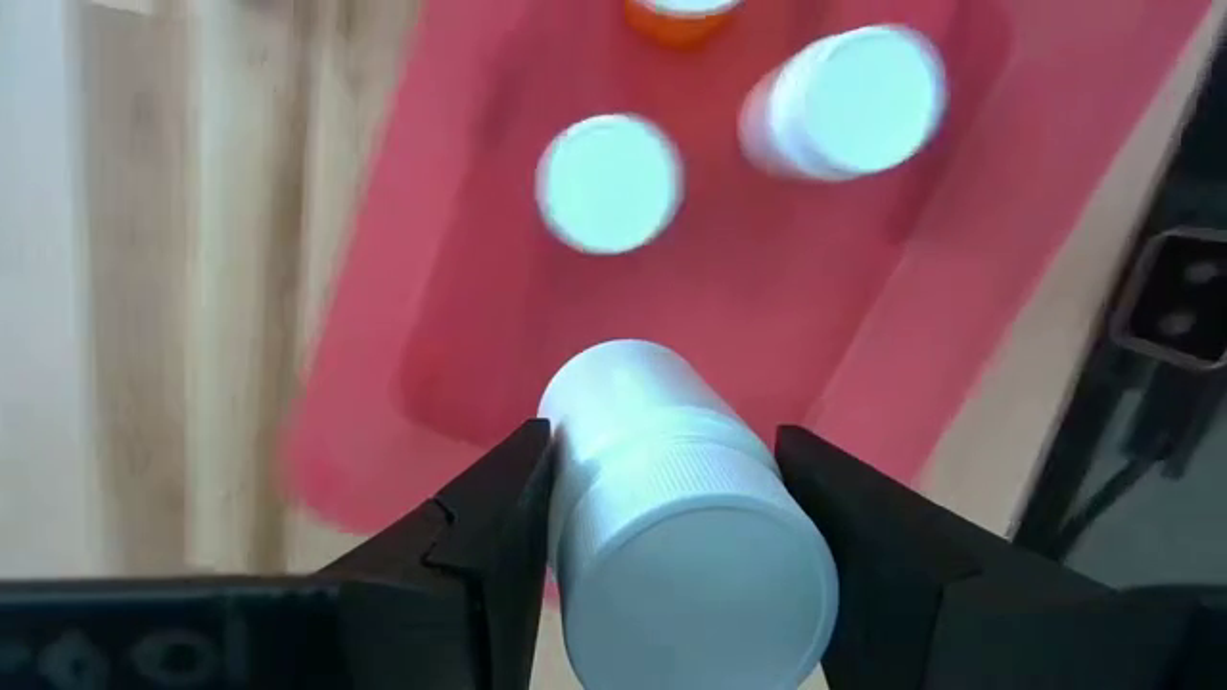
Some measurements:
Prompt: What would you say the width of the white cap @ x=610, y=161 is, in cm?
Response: 3.8 centimetres

